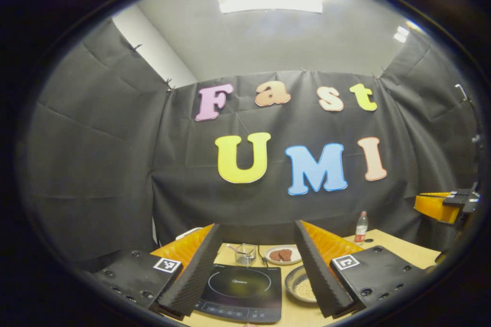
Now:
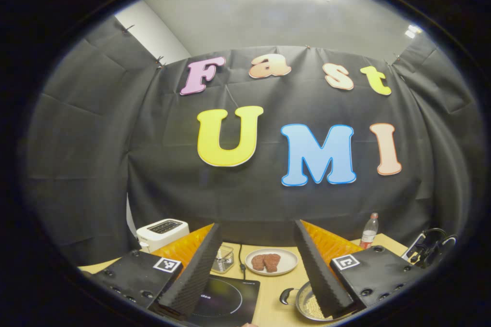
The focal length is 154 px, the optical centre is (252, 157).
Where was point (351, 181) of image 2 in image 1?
[343, 188]
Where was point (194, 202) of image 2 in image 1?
[217, 212]
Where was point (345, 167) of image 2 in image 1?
[338, 177]
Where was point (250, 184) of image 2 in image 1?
[263, 195]
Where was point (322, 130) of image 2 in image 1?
[318, 148]
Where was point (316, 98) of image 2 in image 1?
[312, 121]
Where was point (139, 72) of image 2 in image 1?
[153, 96]
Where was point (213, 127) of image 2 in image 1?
[230, 151]
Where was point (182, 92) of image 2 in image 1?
[197, 118]
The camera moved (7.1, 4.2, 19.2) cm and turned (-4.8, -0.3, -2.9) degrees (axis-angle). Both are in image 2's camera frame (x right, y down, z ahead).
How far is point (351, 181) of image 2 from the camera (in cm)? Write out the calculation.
Same point in image 1: (343, 188)
Lens distortion: too large to triangulate
Estimated depth ≈ 65.3 cm
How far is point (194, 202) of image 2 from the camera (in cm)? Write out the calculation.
Same point in image 1: (217, 212)
Lens distortion: too large to triangulate
Estimated depth ≈ 73.5 cm
